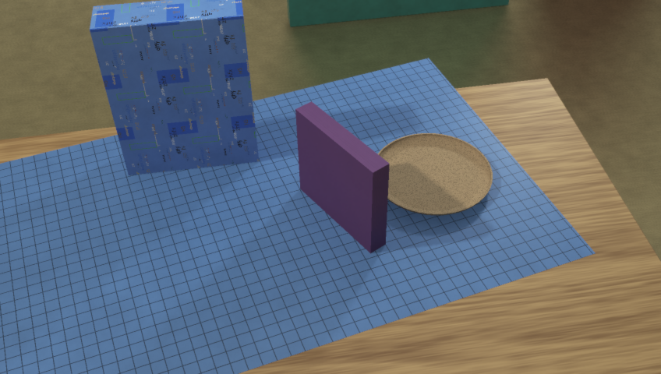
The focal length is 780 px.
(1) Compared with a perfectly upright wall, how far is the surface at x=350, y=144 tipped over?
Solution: 90°.
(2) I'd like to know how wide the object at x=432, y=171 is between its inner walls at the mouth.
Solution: 0.147 m.
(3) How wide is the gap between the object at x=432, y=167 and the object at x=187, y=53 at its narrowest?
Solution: 0.149 m.
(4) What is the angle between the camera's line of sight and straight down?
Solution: 46°.
